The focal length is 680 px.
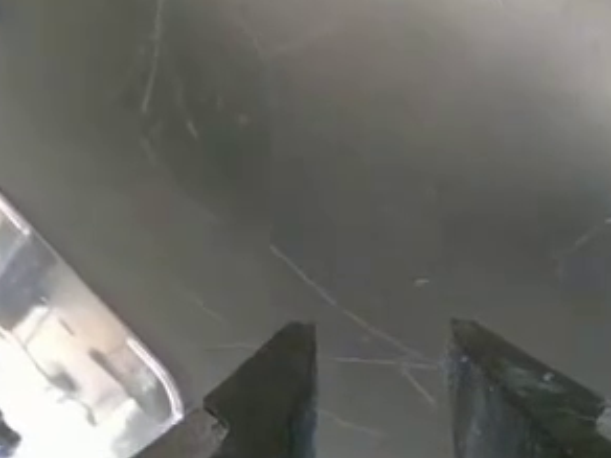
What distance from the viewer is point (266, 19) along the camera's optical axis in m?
0.232

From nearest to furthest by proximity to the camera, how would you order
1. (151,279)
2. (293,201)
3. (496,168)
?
(496,168)
(293,201)
(151,279)

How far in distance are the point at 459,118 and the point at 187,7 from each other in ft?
0.344

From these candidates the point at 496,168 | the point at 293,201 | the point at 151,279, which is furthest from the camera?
the point at 151,279

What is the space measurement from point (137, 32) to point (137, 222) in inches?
2.79

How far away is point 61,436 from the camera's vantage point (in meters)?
0.286

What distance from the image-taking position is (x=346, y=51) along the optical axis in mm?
223

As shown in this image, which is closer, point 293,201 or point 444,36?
point 444,36

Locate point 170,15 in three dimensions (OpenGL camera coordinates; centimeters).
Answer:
(-4.9, 7.7, -24.6)

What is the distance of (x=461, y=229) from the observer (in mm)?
217

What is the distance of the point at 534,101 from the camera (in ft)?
0.668

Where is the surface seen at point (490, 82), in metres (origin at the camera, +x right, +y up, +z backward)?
(0.057, 0.045, -0.208)

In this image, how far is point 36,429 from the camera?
290mm

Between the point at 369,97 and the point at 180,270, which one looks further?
the point at 180,270

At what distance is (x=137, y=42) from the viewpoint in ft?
0.827

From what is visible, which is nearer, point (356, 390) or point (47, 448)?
point (356, 390)

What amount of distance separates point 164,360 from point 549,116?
0.542 feet

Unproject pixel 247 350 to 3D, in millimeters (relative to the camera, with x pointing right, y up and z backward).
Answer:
(-21, -45, -251)

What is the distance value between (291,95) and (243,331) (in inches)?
3.43

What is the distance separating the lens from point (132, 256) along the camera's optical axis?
0.264 metres

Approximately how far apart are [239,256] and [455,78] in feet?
0.319

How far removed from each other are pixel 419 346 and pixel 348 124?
0.078 metres

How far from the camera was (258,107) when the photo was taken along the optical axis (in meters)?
0.237
